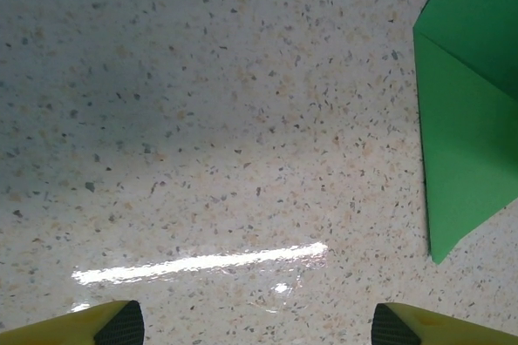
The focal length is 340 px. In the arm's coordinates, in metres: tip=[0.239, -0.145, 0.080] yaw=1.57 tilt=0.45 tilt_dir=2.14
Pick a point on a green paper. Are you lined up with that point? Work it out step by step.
Green paper: pixel (472, 32)
Where the gripper would land: (200, 234)
Error right in the image ≈ 0.151 m
Error up in the image ≈ 0.096 m
Image right, in the arm's axes = (cos(yaw), sin(yaw)) = (cos(1.57), sin(1.57)) = (0.001, 1.000)
Image up, in the arm's axes = (-sin(yaw), cos(yaw)) = (-1.000, 0.001)
Move = error right × image right + error up × image up = 0.151 × (0.001, 1.000) + 0.096 × (-1.000, 0.001) = (-0.096, 0.151) m
New position = tip + move = (0.239, -0.145) + (-0.096, 0.151) = (0.143, 0.006) m
Distance to move = √((-0.096)² + 0.151²) = 0.179 m
Lined up (within 0.02 m)? 0.179 ≥ 0.02, so no
